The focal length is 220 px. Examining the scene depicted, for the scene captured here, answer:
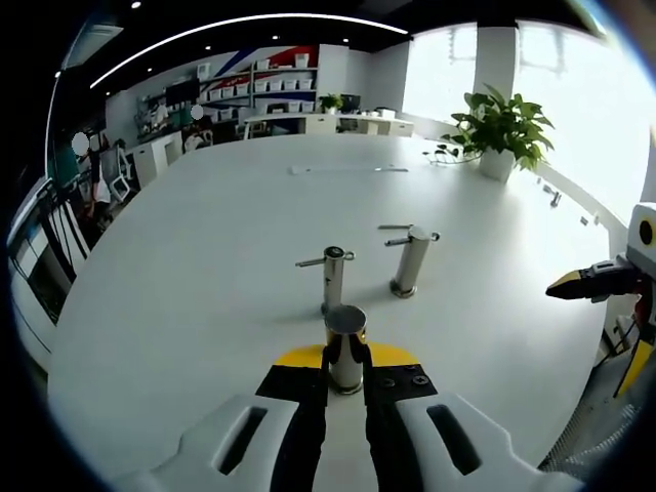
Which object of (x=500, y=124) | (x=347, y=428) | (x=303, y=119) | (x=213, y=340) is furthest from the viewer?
(x=303, y=119)

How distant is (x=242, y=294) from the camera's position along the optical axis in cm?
18.5

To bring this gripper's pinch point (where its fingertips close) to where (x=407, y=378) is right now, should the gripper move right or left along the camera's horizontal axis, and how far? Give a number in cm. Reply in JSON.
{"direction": "right", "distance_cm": 2.3}

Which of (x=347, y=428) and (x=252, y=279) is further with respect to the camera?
(x=252, y=279)

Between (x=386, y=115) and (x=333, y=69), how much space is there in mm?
2259

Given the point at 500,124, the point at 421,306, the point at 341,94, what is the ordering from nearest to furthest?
the point at 421,306 → the point at 500,124 → the point at 341,94

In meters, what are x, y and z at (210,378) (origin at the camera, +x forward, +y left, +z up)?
(0.118, 0.097, -0.094)

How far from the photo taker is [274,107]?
4076mm

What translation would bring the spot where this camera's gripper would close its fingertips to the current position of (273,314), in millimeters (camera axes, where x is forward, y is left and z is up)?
(57, 62, 5)

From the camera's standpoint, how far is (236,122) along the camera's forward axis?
3618 mm

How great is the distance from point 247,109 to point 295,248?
5.052 meters

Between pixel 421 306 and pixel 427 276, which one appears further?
pixel 427 276

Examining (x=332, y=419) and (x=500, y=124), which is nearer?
(x=332, y=419)

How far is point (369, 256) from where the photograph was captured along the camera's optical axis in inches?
9.40

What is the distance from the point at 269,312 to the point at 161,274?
154 millimetres

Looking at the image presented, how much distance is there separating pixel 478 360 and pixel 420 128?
4.006 metres

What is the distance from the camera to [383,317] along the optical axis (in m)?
0.178

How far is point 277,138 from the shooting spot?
81.8cm

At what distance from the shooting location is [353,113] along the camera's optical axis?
3.132 meters

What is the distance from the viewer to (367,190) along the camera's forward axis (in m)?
0.387

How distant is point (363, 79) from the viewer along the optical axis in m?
4.089

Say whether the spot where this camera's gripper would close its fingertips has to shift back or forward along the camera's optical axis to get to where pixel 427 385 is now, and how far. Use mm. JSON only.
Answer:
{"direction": "back", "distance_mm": 48}

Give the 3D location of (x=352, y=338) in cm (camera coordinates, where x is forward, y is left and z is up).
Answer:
(9.6, -0.5, -4.1)

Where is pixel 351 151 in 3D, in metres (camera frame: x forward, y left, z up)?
(0.645, -0.029, 0.320)

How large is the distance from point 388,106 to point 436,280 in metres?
4.845

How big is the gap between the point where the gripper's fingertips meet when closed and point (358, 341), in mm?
23

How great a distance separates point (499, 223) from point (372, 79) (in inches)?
217.83
